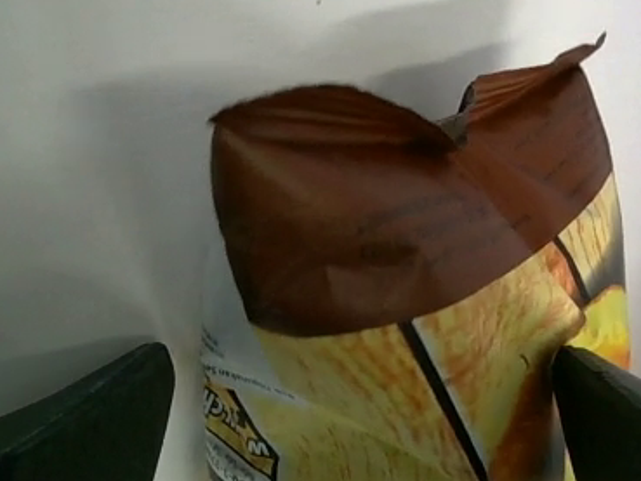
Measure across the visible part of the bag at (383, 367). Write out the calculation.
Actual span ≈ 7.2 cm
Endpoints: (204, 367), (548, 367)
Span in the image = 548 − 204 = 344 px
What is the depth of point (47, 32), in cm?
11.7
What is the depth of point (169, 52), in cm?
13.7
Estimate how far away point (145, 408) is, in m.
0.131
